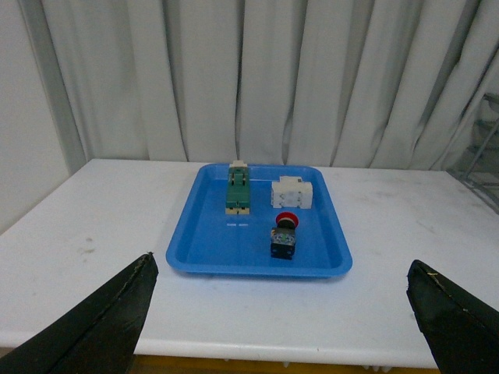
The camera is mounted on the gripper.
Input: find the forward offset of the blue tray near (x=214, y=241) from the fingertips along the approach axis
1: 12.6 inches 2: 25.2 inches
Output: 1
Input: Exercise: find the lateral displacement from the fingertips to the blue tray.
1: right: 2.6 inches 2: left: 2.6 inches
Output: 2
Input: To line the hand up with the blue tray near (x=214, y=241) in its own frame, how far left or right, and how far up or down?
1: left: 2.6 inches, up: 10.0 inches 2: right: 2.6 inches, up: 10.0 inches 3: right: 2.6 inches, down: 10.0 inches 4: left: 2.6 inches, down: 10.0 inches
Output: 4
